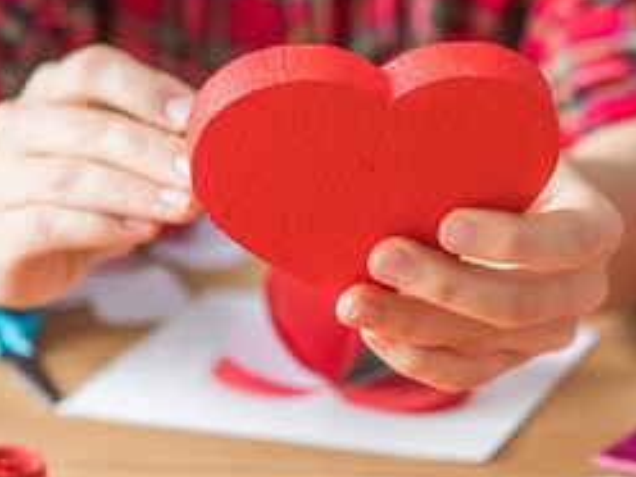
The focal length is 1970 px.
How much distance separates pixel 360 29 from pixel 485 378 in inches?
19.9

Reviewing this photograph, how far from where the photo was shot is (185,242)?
4.00 feet

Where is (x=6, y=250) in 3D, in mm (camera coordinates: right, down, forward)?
(-146, 5, 938)

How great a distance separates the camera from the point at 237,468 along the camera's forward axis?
0.89 meters

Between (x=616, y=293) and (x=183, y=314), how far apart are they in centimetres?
24

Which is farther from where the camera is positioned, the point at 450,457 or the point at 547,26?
the point at 547,26

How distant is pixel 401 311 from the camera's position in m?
0.79

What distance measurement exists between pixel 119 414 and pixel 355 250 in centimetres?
24

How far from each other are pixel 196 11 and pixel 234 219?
0.60 m

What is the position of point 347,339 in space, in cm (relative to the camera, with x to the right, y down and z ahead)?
(1, 5, 97)

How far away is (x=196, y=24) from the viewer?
132cm

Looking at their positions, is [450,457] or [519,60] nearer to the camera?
[519,60]

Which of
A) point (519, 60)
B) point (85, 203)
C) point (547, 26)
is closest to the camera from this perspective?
point (519, 60)

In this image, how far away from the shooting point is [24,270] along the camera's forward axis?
3.14 ft

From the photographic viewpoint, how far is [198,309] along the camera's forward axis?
110 cm

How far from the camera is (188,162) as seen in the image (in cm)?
78

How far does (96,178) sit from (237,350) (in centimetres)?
19

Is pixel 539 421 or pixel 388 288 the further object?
pixel 539 421

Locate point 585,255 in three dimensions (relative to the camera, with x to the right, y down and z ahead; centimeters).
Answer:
(11, 1, 79)

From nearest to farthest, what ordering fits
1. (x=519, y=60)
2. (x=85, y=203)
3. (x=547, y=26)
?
(x=519, y=60) < (x=85, y=203) < (x=547, y=26)

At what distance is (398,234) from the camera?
2.45ft

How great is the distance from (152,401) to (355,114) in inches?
11.9

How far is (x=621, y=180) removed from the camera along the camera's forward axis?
1018 millimetres
